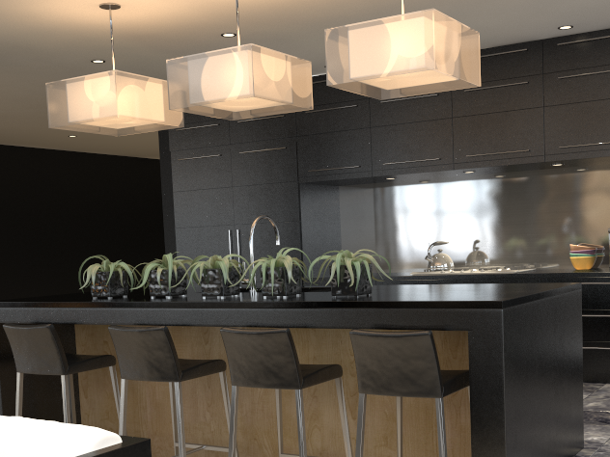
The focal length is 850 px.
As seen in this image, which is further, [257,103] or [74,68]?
[74,68]

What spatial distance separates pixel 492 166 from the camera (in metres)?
6.51

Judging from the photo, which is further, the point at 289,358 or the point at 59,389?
the point at 59,389

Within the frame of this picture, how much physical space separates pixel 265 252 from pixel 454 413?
152 inches

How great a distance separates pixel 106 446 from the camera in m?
2.47

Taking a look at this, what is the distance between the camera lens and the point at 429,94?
676 cm

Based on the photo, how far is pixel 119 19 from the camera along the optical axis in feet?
17.8

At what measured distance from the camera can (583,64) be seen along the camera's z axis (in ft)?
20.2

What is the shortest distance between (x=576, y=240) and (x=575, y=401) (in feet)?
9.70

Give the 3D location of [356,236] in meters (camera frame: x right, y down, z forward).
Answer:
(0.48, 0.08, 7.93)

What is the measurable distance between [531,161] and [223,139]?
2.87m

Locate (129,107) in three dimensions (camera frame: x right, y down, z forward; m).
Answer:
(-0.96, -0.66, 4.80)

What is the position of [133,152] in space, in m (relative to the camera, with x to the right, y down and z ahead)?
(-2.45, -1.07, 12.48)

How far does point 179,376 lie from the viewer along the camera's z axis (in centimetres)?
409

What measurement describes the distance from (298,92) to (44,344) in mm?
1890

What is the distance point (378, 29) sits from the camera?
3.88 meters

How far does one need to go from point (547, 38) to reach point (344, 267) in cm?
327

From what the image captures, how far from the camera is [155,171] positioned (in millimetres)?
13356

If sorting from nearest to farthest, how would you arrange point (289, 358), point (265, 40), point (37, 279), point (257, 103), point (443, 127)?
point (289, 358) → point (257, 103) → point (265, 40) → point (443, 127) → point (37, 279)

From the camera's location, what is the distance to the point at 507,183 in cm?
716

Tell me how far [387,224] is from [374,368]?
4350mm

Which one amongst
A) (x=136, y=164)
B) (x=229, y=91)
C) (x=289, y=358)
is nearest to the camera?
(x=289, y=358)

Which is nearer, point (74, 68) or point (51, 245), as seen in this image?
point (74, 68)
